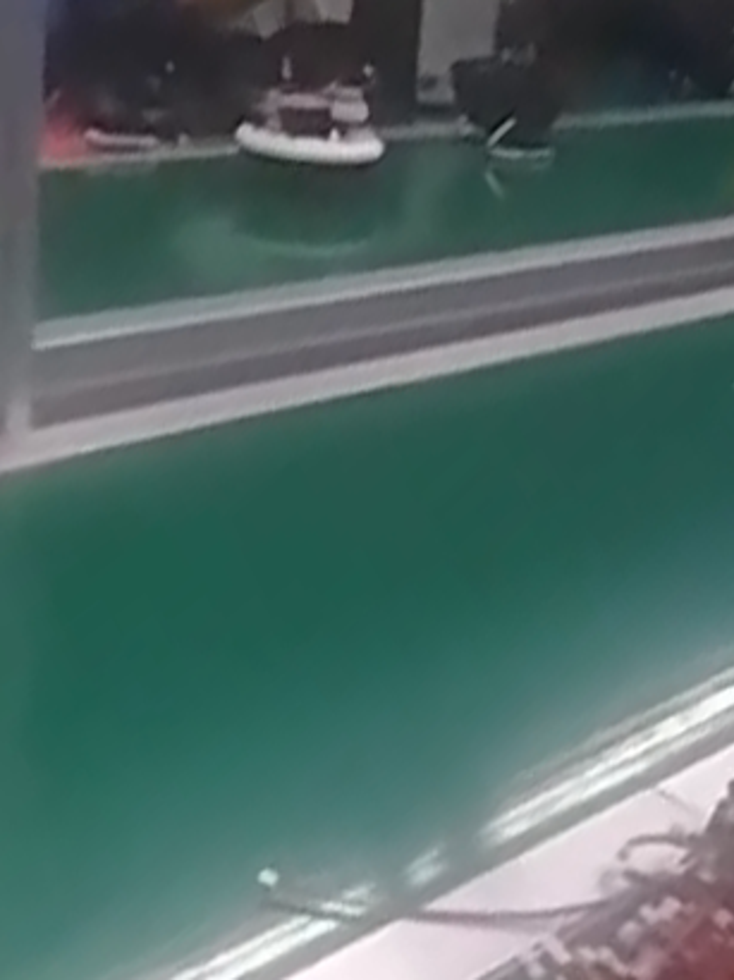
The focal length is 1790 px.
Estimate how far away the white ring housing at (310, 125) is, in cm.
162.1
